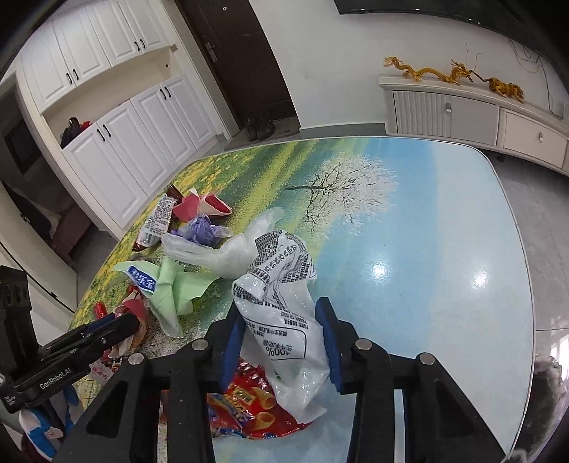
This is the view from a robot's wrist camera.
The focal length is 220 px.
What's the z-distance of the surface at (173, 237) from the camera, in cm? ~16.7 centimetres.
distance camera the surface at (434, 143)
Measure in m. ~0.210 metres.
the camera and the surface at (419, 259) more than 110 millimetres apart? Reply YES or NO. YES.
